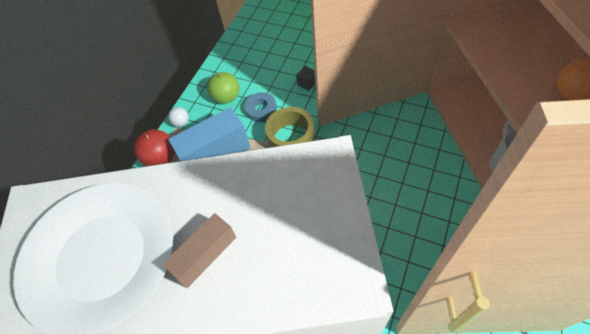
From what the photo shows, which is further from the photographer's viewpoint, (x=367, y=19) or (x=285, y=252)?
(x=367, y=19)

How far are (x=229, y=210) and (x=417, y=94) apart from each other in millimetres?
564

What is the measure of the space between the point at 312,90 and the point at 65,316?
26.05 inches

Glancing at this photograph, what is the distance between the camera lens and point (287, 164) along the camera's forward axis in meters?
0.569

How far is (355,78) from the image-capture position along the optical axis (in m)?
0.807

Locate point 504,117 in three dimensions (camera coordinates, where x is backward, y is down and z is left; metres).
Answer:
(-0.856, -0.100, -0.429)

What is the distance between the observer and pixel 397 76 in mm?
844

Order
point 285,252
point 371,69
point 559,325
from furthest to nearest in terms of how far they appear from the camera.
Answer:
point 371,69 > point 559,325 > point 285,252

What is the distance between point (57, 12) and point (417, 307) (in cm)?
86.8

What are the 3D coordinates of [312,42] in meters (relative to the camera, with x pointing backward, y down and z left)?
(-1.036, -0.309, -0.042)

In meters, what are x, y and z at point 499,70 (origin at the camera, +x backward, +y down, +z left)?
(-0.687, -0.158, -0.336)

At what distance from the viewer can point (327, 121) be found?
891 mm

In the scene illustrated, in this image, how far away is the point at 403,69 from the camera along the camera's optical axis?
83.2 cm

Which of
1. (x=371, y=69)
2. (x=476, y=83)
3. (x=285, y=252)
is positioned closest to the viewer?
(x=285, y=252)

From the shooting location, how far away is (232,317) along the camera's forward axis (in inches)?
18.50

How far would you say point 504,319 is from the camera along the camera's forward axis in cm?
57.3

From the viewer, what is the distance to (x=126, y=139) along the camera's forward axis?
1.167 meters

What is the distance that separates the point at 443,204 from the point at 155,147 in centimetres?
56.2

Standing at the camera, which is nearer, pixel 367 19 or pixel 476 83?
pixel 367 19

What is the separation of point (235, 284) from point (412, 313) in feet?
0.764

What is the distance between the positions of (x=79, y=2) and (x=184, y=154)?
42.7 centimetres

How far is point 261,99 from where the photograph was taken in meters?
0.930

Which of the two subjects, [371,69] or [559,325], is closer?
[559,325]
